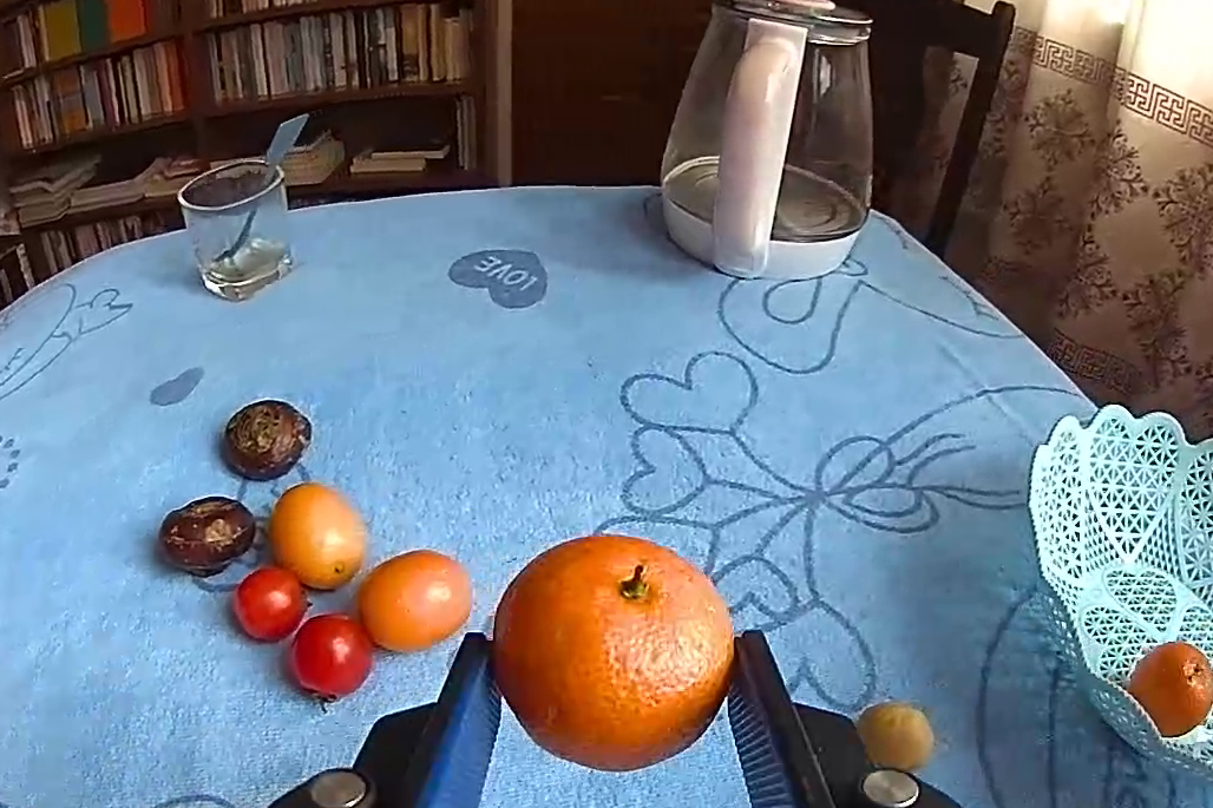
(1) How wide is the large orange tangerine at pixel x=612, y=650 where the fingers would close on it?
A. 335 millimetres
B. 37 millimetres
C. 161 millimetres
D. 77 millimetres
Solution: B. 37 millimetres
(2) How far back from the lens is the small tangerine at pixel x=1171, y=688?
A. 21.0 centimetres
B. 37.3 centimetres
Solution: A. 21.0 centimetres
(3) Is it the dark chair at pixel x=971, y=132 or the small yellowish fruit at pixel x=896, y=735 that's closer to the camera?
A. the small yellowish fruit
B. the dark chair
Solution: A. the small yellowish fruit
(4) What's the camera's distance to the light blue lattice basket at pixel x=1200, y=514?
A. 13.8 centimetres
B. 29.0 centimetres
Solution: B. 29.0 centimetres
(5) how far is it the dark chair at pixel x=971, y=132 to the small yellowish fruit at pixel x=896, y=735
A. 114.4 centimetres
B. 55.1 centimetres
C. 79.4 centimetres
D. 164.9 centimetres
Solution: A. 114.4 centimetres
